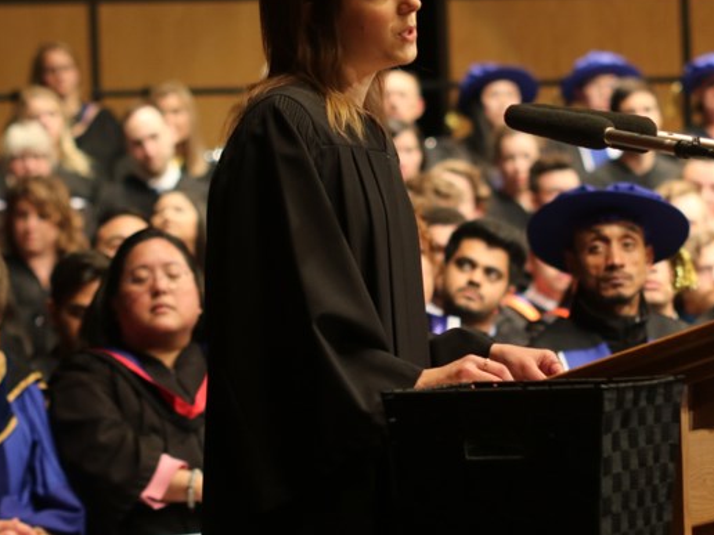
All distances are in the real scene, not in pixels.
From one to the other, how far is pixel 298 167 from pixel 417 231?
524 mm

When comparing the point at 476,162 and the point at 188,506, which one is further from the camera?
the point at 476,162

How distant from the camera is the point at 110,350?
37.7 feet

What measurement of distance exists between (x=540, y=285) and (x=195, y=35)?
30.8 feet

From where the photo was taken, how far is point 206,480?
18.6 ft

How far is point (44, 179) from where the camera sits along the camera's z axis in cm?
1511

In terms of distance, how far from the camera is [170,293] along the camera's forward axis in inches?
449

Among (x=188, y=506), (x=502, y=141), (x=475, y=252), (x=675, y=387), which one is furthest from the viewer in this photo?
(x=502, y=141)

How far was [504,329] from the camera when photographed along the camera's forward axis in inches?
533

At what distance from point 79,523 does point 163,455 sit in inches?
13.0

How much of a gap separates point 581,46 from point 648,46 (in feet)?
1.63

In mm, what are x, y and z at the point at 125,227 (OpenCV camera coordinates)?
(-860, -149, 13957)

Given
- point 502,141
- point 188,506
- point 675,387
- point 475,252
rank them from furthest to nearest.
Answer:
point 502,141 → point 475,252 → point 188,506 → point 675,387

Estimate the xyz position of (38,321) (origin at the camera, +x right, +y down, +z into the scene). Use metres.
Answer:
(-1.24, 0.21, 14.59)

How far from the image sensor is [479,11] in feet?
79.3

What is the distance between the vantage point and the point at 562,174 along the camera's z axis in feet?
52.9

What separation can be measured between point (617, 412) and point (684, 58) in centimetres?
1984

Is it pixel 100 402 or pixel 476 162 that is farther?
pixel 476 162

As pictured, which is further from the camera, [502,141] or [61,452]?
[502,141]

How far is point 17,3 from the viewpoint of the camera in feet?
76.3

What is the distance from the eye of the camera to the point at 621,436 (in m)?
5.16

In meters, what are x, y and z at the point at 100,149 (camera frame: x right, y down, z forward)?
(-1.32, -0.61, 19.41)

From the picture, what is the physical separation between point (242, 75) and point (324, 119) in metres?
18.2
